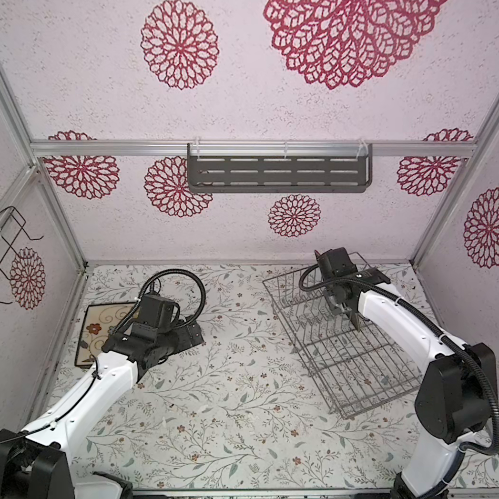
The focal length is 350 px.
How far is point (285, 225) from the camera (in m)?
1.181
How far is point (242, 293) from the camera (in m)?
1.154
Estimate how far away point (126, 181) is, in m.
1.033
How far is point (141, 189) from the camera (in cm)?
105.6
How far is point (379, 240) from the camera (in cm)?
123.1
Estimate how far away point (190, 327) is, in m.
0.780
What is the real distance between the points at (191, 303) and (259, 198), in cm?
39.1
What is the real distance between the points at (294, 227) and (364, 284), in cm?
60.1
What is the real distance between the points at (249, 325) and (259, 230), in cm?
33.2
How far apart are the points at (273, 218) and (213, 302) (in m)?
0.336
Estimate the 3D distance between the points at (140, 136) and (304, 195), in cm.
50.0
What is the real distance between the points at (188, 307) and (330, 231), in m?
0.537
